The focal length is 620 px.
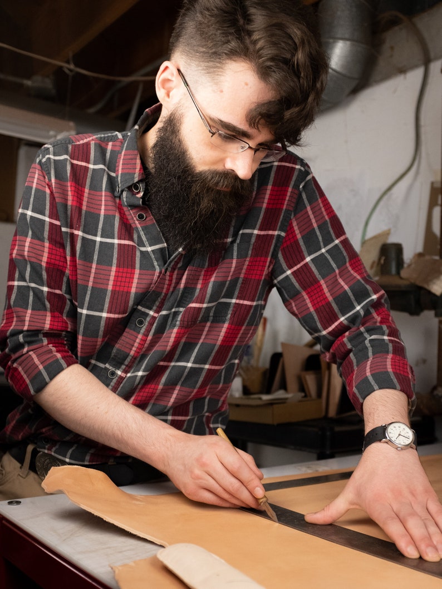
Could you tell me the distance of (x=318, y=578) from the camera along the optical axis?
2.23ft

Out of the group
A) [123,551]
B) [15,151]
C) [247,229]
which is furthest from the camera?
[15,151]

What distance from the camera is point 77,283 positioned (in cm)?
122

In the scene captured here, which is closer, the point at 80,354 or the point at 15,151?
the point at 80,354

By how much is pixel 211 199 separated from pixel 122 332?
32 cm

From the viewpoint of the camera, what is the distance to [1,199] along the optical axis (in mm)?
2736

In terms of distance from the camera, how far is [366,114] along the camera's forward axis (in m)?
2.63

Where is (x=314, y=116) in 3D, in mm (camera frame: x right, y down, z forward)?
(190, -362, 1250)

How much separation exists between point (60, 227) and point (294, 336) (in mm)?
1866

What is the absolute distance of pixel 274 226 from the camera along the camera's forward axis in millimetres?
1390

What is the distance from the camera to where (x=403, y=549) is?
2.61 feet

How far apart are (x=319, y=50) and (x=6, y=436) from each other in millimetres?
1034

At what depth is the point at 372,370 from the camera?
1170 mm

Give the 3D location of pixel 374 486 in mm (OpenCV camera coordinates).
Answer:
(235, 293, 938)

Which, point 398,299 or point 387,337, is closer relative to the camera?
point 387,337

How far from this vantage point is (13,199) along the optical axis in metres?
2.75

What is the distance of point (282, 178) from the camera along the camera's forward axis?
1404mm

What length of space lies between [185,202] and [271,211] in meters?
0.24

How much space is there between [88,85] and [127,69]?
0.22m

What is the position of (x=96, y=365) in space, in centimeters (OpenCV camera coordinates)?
(-25, 14, 125)

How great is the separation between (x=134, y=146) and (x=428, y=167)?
150cm

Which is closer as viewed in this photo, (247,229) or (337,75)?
(247,229)

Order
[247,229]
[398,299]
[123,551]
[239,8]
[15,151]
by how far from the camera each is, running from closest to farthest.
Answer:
[123,551], [239,8], [247,229], [398,299], [15,151]
